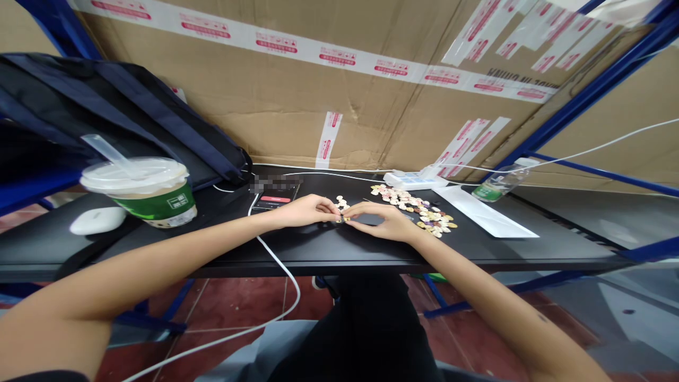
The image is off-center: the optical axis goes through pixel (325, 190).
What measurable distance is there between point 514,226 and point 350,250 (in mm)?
419

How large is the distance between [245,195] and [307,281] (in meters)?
0.882

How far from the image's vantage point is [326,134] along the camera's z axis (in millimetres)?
504

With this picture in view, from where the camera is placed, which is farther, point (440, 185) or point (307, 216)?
point (440, 185)

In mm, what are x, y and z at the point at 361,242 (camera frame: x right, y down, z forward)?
(67, 129, 312)

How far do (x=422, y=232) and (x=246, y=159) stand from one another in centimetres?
47.4

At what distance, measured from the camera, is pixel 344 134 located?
510 millimetres

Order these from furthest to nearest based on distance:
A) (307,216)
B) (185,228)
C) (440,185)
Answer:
1. (440,185)
2. (185,228)
3. (307,216)

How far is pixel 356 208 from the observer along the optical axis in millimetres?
298

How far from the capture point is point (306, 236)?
0.317 m

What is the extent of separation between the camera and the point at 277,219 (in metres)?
0.242

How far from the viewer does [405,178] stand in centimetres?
51.5

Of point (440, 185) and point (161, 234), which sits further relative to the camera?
point (440, 185)

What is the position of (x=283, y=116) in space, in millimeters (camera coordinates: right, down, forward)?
(-114, -266, 460)

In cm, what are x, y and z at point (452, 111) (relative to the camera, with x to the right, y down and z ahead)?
(35.2, -28.6, 46.5)

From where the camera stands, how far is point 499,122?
0.502 metres

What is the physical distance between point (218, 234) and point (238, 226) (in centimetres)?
2.5

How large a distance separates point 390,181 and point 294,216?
383mm

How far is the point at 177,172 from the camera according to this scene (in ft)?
0.790

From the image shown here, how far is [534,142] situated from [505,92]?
265 millimetres

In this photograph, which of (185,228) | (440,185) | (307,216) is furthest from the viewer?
(440,185)

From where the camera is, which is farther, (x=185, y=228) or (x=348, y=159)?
(x=348, y=159)

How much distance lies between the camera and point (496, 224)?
0.403m
